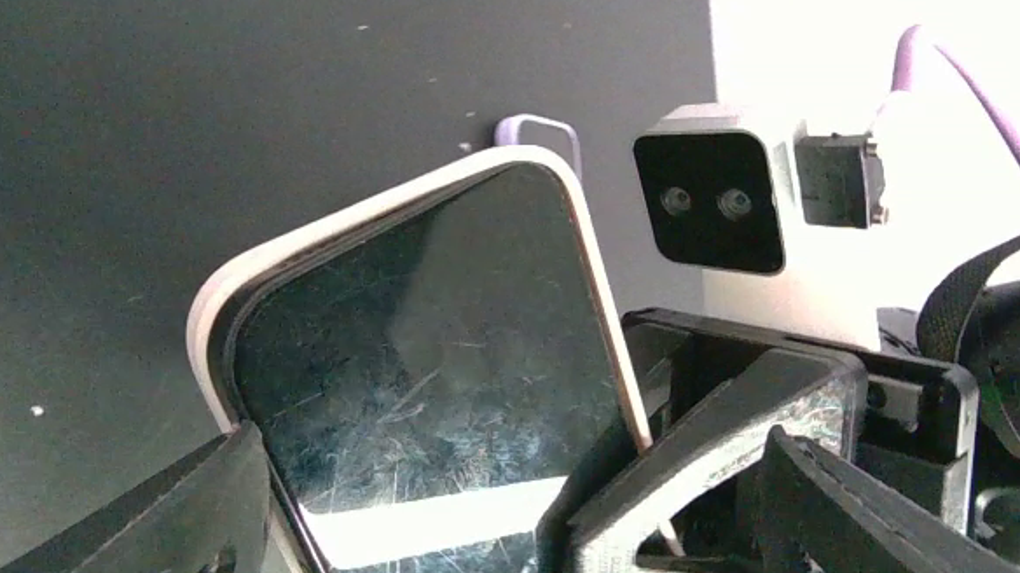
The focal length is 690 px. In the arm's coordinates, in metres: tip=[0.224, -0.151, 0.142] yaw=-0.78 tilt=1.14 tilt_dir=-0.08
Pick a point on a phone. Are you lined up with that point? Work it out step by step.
Phone: pixel (420, 350)
Going straight down, the gripper lands at: (370, 457)
Offset right in the image ≈ 0.006 m
Offset up in the image ≈ 0.017 m
Image right, in the arm's axes = (cos(yaw), sin(yaw)) = (cos(-0.78), sin(-0.78)) = (0.711, -0.703)
Image up, in the arm's axes = (-sin(yaw), cos(yaw)) = (0.703, 0.711)
Move = offset right × image right + offset up × image up = 0.006 × (0.711, -0.703) + 0.017 × (0.703, 0.711) = (0.016, 0.008) m
New position = tip + move = (0.224, -0.151) + (0.016, 0.008) = (0.240, -0.143) m
Length of the move = √(0.016² + 0.008²) = 0.018 m
Lined up (within 0.02 m)? 0.018 < 0.02, so yes
